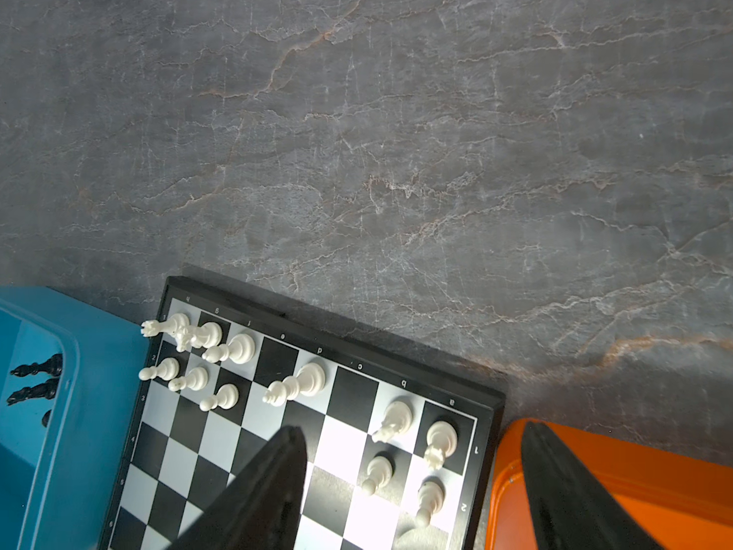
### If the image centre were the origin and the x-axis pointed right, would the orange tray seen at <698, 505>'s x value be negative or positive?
Positive

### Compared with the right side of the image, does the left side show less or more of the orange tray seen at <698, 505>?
Less

